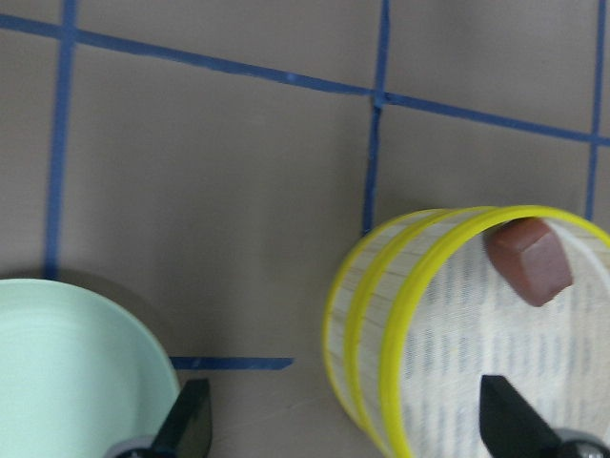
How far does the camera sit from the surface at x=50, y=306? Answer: 312 mm
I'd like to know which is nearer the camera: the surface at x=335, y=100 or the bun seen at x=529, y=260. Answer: the bun seen at x=529, y=260
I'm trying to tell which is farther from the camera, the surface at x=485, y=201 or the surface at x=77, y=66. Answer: the surface at x=485, y=201
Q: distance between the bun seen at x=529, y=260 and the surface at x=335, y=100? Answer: 195 mm
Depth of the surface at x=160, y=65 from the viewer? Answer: 333 mm
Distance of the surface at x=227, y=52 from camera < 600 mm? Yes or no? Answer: yes
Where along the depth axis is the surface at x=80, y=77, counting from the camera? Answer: 319 mm
